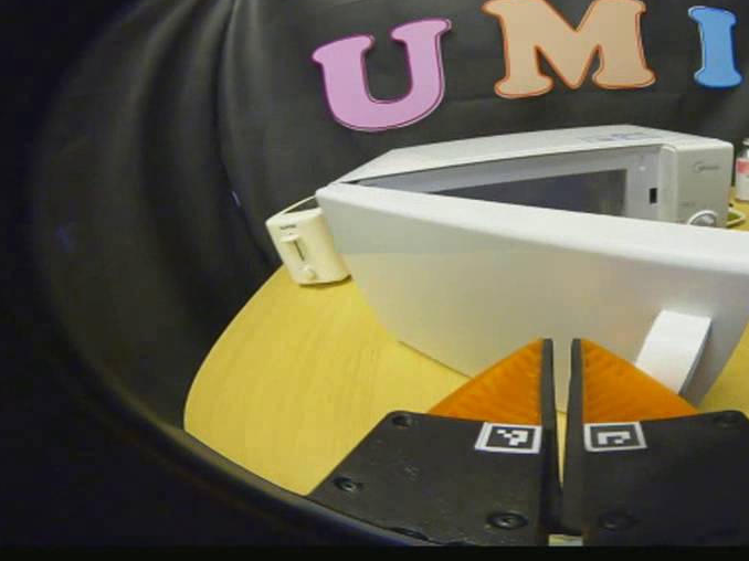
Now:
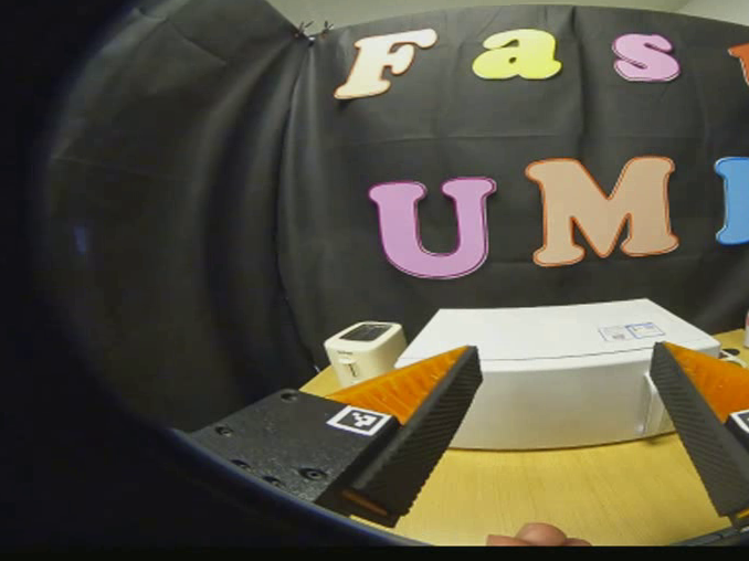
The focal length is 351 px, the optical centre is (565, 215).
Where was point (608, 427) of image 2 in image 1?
hidden
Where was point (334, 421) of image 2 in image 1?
on the gripper
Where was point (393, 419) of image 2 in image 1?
on the gripper
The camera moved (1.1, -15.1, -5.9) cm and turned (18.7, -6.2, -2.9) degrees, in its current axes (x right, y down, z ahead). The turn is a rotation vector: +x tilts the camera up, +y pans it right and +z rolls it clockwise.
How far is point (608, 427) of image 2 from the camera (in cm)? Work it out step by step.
Match in image 1: hidden, so can't triangulate
Estimated depth ≈ 38.7 cm
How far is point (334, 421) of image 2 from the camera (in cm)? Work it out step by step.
Match in image 1: it moves with the camera, so can't triangulate
Estimated depth ≈ 5.8 cm
